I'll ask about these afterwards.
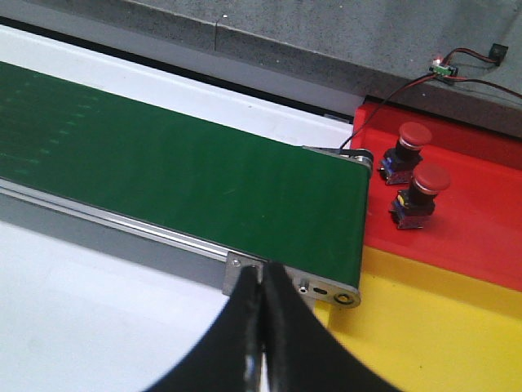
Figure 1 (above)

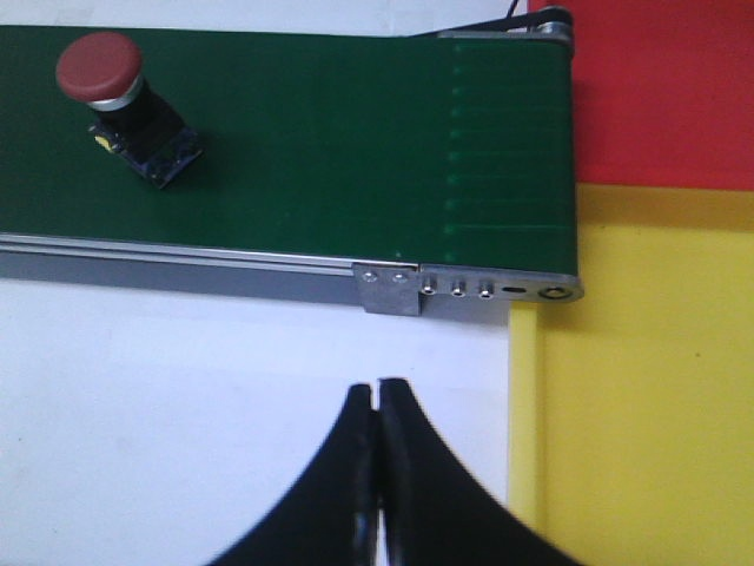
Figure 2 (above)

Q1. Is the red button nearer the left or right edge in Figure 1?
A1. Right.

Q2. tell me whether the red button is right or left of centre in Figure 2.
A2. Left.

